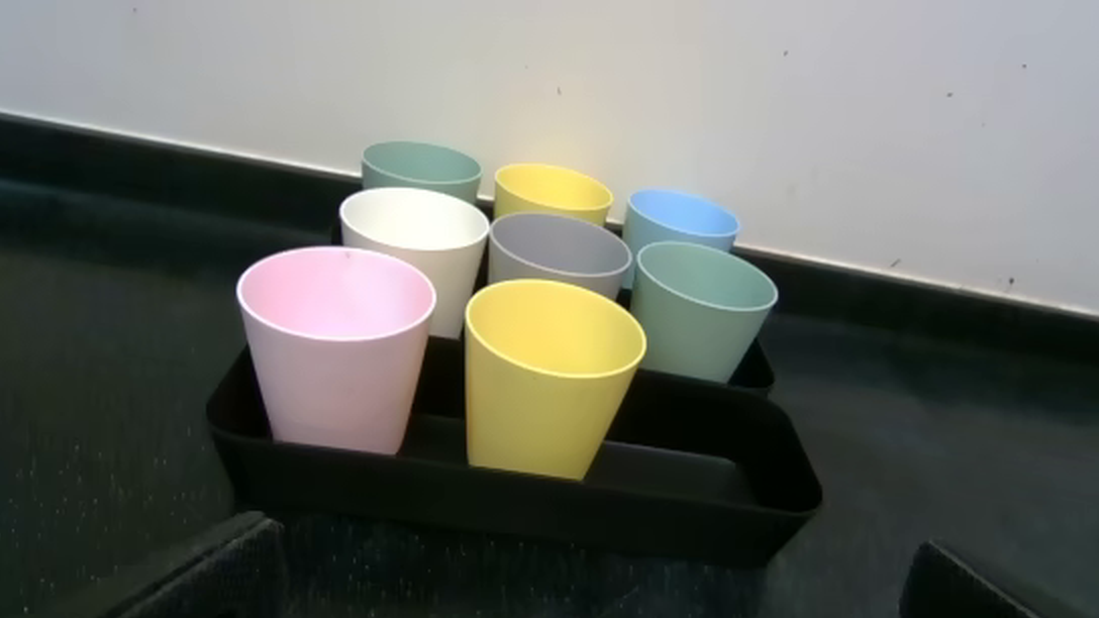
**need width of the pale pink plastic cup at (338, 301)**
about 6.6 cm

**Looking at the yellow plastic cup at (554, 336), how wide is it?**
about 6.5 cm

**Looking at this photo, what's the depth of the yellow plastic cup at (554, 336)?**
about 31.1 cm

